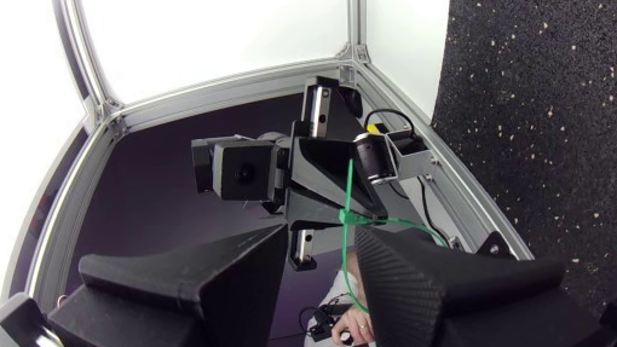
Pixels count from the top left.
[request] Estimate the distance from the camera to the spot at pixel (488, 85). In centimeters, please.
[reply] Depth: 27.9 centimetres.
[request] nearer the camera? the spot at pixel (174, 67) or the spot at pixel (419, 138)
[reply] The spot at pixel (419, 138) is the nearer one.
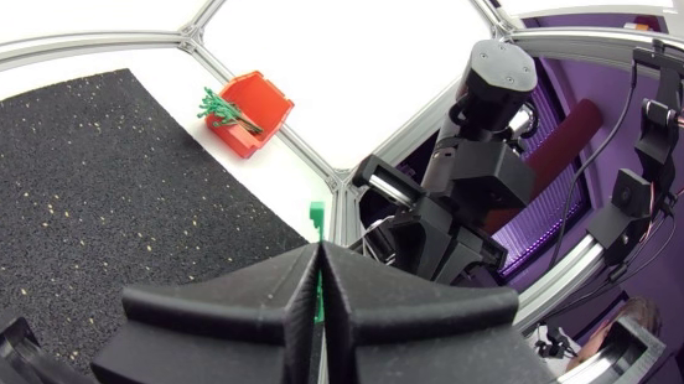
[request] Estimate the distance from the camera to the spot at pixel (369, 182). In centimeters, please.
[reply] Depth: 20.4 centimetres.
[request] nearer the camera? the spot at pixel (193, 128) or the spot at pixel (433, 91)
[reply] The spot at pixel (193, 128) is the nearer one.
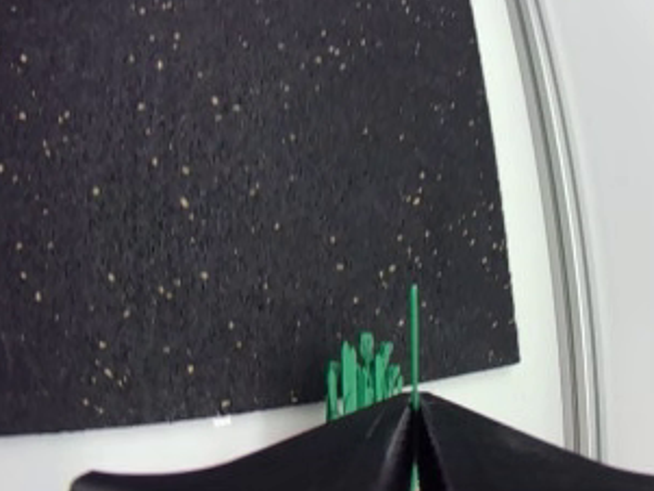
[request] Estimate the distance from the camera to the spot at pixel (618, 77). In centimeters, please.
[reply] Depth: 48.9 centimetres.
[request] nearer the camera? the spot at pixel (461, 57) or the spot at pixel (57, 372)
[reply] The spot at pixel (57, 372) is the nearer one.
